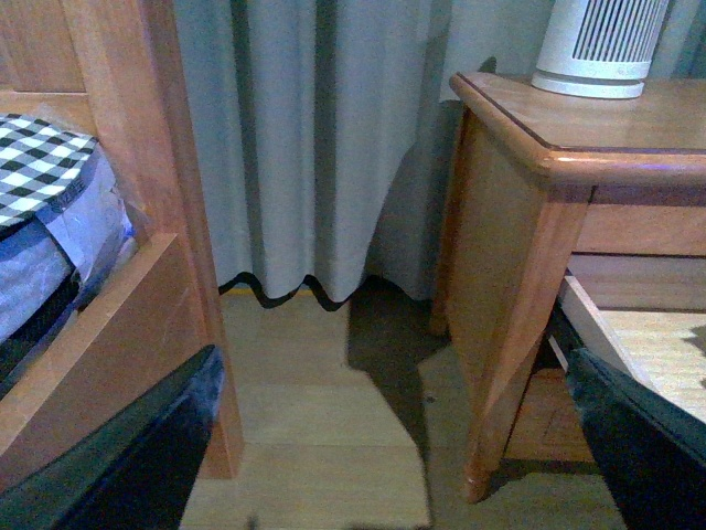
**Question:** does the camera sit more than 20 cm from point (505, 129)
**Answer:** Yes

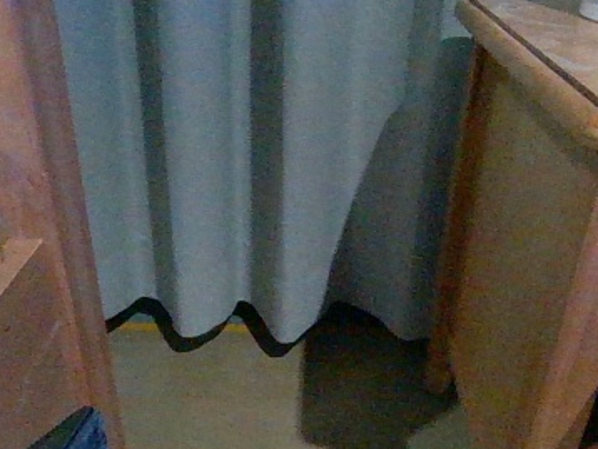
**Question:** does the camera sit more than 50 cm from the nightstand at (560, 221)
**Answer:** No

